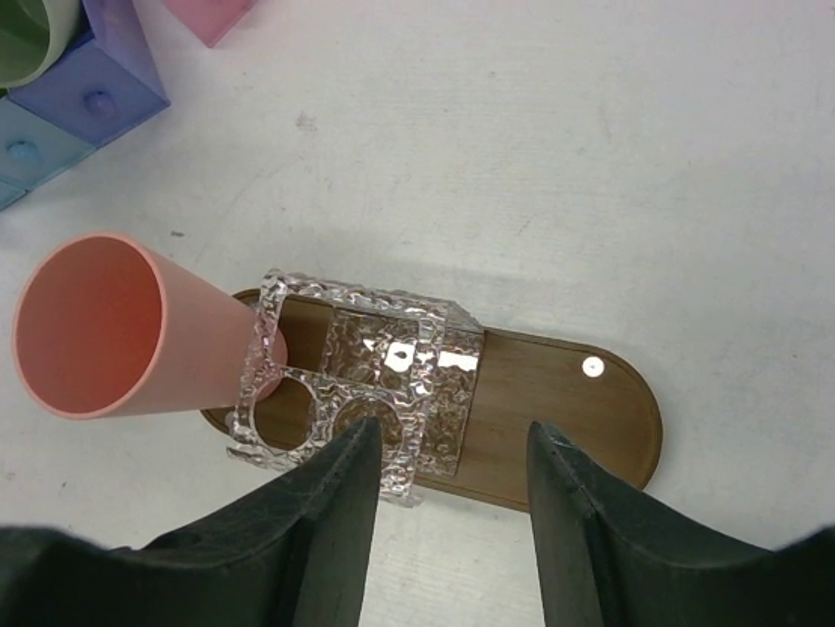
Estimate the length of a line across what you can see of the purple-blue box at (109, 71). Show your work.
Actual span: about 9.6 cm
Endpoints: (64, 129), (142, 31)
Span in the image = sqrt((142 - 64)^2 + (129 - 31)^2) = 125 px
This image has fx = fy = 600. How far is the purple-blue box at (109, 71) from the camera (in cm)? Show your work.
Depth = focal length * actual span / span in the image = 600 * 9.6 / 125 = 46.1 cm
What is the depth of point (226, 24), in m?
0.46
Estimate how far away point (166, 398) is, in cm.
28.2
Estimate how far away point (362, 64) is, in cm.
43.0
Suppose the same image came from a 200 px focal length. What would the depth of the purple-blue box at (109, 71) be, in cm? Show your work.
Depth = focal length * actual span / span in the image = 200 * 9.6 / 125 = 15.4 cm
